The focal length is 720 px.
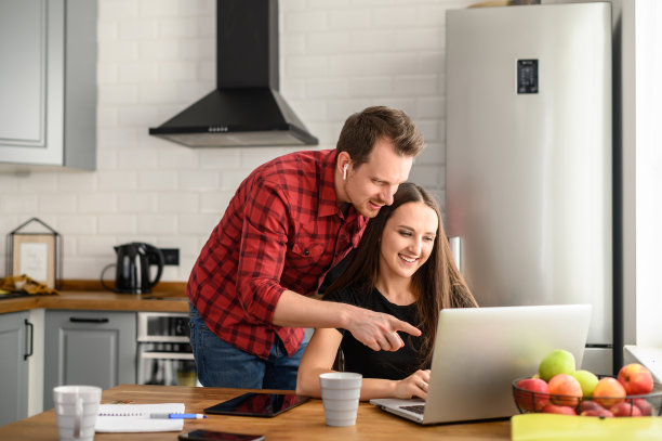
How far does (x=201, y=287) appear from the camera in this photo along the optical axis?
86.3 inches

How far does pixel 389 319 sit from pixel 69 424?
24.3 inches

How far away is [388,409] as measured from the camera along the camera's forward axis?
1.43 meters

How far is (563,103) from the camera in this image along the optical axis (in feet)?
9.18

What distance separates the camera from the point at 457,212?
9.37 ft

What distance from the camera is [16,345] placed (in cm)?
317

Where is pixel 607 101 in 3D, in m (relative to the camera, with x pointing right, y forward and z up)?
(1.06, 2.77, 0.46)

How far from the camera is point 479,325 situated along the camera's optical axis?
126 cm

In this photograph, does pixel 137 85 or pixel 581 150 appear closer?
pixel 581 150

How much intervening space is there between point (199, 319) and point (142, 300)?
1007mm

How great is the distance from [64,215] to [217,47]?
4.02 feet

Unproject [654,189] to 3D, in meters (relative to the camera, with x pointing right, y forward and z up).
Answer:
(1.12, 2.49, 0.11)

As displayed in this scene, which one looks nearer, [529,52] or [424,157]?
[529,52]

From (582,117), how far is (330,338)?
155 centimetres

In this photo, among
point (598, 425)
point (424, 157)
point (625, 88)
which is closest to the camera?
point (598, 425)

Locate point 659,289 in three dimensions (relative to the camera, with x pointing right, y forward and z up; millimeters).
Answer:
(1125, 2475, -237)

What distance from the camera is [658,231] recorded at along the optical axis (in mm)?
2484

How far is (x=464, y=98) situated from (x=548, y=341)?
5.48 ft

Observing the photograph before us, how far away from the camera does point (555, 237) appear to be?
276 cm

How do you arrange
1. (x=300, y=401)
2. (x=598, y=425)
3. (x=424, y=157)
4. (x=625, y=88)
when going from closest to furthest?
1. (x=598, y=425)
2. (x=300, y=401)
3. (x=625, y=88)
4. (x=424, y=157)

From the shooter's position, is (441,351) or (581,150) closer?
(441,351)

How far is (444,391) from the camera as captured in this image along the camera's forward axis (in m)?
1.30

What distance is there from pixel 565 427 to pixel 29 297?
8.95ft
